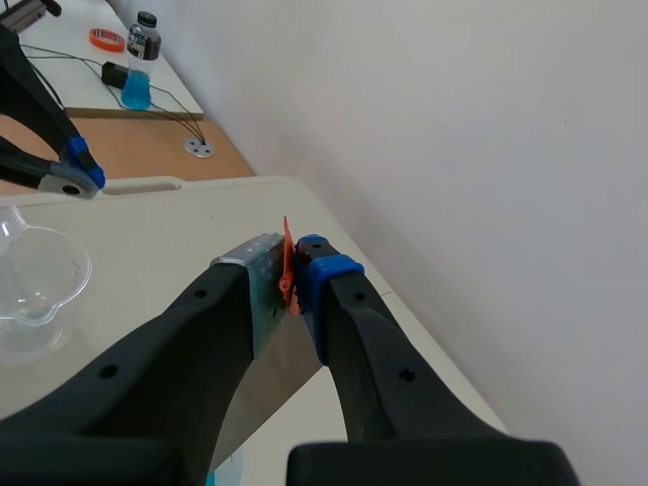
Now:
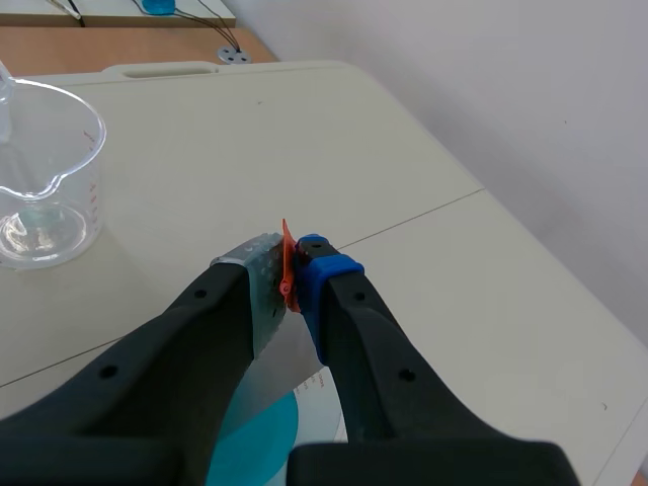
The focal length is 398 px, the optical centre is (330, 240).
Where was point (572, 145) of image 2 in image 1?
[466, 255]
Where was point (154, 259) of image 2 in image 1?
hidden
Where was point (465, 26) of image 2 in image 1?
[388, 153]
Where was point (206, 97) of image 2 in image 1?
[169, 212]
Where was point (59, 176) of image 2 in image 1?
[56, 306]
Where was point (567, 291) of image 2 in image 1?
[451, 379]
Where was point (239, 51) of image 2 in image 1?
[204, 143]
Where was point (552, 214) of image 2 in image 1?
[454, 308]
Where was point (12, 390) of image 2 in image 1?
out of view
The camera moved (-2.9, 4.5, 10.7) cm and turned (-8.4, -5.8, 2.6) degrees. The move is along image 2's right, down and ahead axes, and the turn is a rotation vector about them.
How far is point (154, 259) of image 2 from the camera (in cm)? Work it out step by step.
Match in image 1: hidden, so can't triangulate
Estimated depth ~ 28.2 cm
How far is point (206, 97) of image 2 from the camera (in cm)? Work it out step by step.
Match in image 1: (169, 212)
Lens distortion: small
With the camera's turn undone = (169, 212) rotated by (8.4, 5.8, -2.6) degrees = (209, 161)
Parallax in y = 161 - 97 = 64 px
Pixels from centre = 161 - 240 = -79 px
Depth = (focal length * move down - pixels from centre * move ahead) / parallax = (398 * 4.5 - (-79) * 10.7) / 64 = (1791 - (-845.3)) / 64 = 2636.3 / 64 = 41.2 cm
